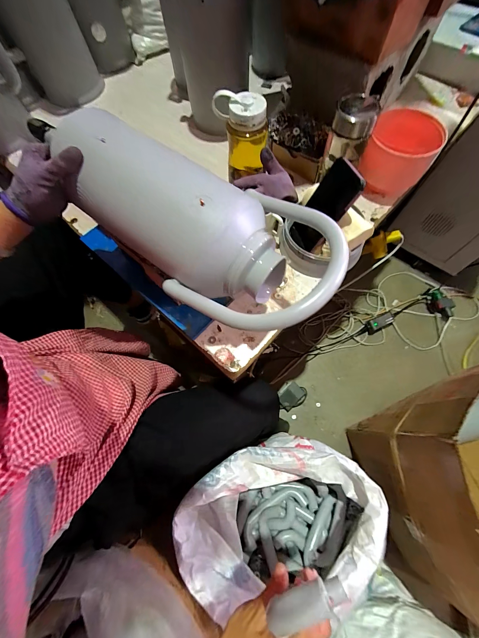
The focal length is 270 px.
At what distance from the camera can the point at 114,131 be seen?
39.2 centimetres

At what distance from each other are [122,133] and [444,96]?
2.893 feet

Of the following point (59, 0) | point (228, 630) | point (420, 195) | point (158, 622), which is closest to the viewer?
point (228, 630)

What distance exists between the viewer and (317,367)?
1134 millimetres

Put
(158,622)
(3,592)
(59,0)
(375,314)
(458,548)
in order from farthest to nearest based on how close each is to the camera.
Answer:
(375,314)
(59,0)
(458,548)
(158,622)
(3,592)

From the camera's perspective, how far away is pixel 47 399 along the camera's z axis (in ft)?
0.984

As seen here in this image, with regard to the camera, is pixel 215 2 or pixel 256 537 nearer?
pixel 215 2

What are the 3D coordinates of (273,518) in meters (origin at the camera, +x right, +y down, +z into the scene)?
(0.091, 0.536, 0.716)

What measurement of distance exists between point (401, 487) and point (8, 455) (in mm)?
854

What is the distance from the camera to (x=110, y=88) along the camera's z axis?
2.632 feet

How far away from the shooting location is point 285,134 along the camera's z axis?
583 millimetres

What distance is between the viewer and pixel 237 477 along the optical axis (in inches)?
24.31

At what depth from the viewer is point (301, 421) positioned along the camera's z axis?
106.6 centimetres

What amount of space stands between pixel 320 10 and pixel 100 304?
1.235 metres

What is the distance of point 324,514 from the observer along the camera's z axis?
0.715 metres

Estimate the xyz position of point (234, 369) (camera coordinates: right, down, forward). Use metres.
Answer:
(-0.010, 0.091, 0.476)

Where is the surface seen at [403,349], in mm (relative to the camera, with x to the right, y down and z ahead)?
(717, 135, 1163)

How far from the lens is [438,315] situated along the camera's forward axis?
118.4 cm

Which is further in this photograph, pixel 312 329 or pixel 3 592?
pixel 312 329

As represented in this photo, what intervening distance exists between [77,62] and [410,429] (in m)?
1.327

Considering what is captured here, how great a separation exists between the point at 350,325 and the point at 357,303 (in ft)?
0.383

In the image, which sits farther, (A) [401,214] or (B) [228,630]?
(A) [401,214]
